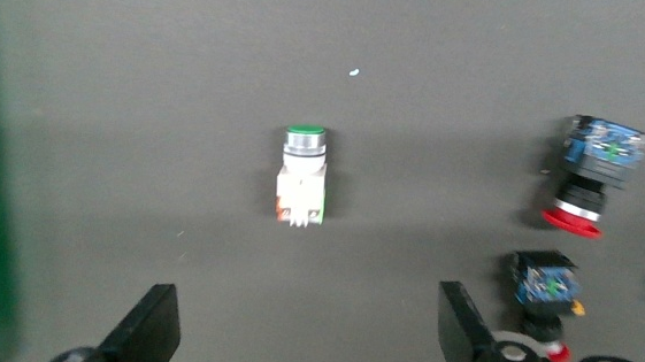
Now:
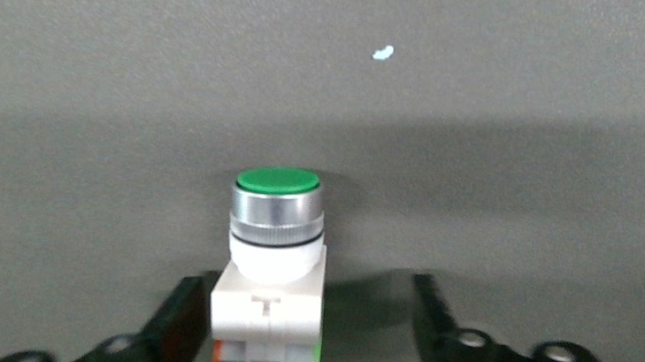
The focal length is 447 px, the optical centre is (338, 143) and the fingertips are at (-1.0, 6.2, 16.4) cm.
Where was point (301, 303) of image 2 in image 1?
[315, 181]
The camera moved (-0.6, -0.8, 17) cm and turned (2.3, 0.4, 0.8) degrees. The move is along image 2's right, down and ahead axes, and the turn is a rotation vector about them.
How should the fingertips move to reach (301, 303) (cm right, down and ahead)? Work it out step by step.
Same point in image 1: (315, 181)
Lens distortion: small
With the camera's turn undone = (315, 181) rotated by (-2.3, -0.4, -0.8) degrees = (312, 200)
Parallax in y = 200 − 303 = -103 px
Pixels from centre = 200 − 143 = 57 px
Depth = (focal length × move down − pixels from centre × move ahead) ÷ parallax = (447 × (-0.8) − 57 × 17) ÷ (-103) = (-357.6 − 969) ÷ (-103) = -1326.6 ÷ (-103) = 12.9 cm
Right of the camera = (x − centre x) × depth ÷ focal length = (301 − 338) × 12.9 ÷ 447 = -1.1 cm
Down from the camera = (y − centre y) × depth ÷ focal length = (303 − 143) × 12.9 ÷ 447 = 4.6 cm
Offset = (right, down, depth) − fingertips = (-1.1, 4.6, 12.9) − (-1.0, 6.2, 16.4) = (-0.1, -1.6, -3.5) cm
Between the fingers? no
